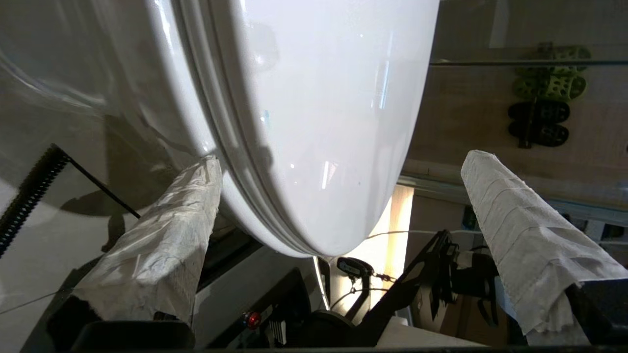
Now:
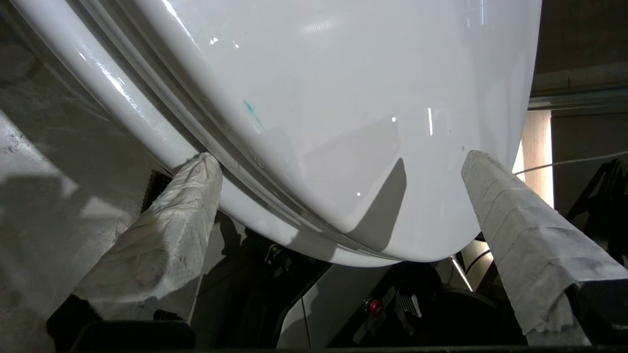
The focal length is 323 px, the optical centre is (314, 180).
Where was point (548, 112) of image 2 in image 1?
[412, 189]
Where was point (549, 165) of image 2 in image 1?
[406, 232]
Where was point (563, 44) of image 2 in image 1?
[429, 143]
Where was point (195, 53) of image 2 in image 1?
[248, 73]
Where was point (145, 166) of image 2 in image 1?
[43, 139]
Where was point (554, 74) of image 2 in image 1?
[420, 162]
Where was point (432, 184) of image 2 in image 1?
[338, 201]
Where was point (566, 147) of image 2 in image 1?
[419, 220]
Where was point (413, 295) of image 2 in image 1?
[283, 321]
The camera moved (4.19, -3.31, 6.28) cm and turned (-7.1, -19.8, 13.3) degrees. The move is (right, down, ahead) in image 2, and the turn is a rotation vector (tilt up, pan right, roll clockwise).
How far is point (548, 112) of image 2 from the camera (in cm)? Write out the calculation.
Same point in image 1: (412, 189)
Lens distortion: small
With the camera's turn undone = (412, 189) rotated by (7.1, 19.8, -13.3) degrees = (549, 104)
Parallax in y = 104 − 112 = -8 px, too small to triangulate
Depth by eye ≈ 105.4 cm
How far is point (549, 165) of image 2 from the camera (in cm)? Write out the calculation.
Same point in image 1: (406, 232)
Lens distortion: small
With the camera's turn undone = (406, 232) rotated by (7.1, 19.8, -13.3) degrees = (551, 156)
Parallax in y = 156 − 165 = -9 px, too small to triangulate
Depth by eye ≈ 103.8 cm
